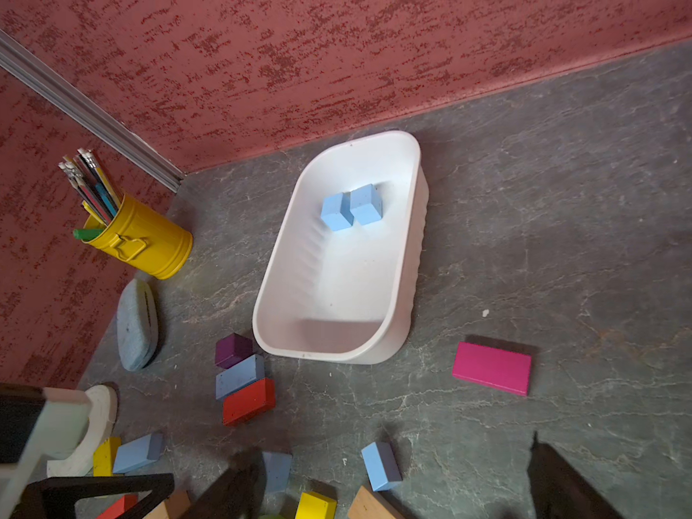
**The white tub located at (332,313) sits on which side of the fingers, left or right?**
left

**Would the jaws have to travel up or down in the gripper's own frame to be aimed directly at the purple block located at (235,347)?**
down

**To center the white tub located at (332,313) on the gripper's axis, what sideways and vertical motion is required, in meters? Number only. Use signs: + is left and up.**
(0.072, -0.111)

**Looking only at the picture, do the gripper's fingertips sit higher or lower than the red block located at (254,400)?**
Lower

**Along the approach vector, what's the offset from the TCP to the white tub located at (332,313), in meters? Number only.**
0.260

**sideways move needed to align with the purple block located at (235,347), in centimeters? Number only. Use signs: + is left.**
18.8

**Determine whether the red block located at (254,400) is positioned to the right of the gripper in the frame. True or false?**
False

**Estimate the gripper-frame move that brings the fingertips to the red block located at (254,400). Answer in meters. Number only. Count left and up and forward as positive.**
(0.153, -0.179, 0.202)

